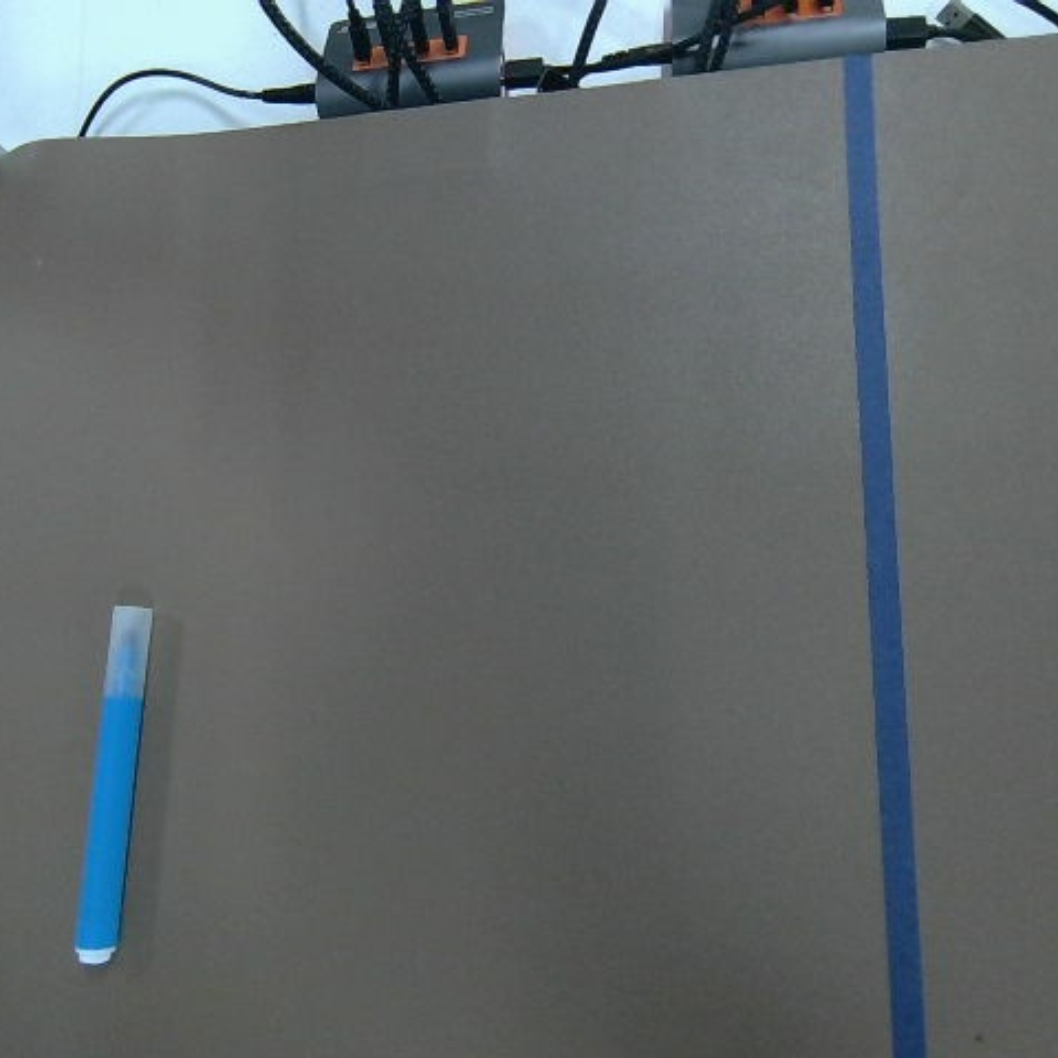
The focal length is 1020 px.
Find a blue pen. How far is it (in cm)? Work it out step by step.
Pixel: (120, 739)
Endpoints: (94, 965), (133, 607)
Apparent span = √((133 - 94)² + (965 - 607)²) = 360 px
True span ≈ 13.3 cm
Depth = focal length × true span / apparent span = 1020 × 13.3 / 360 = 37.7 cm
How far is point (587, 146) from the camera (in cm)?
39.9
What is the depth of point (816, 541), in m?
0.36
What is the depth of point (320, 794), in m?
0.38
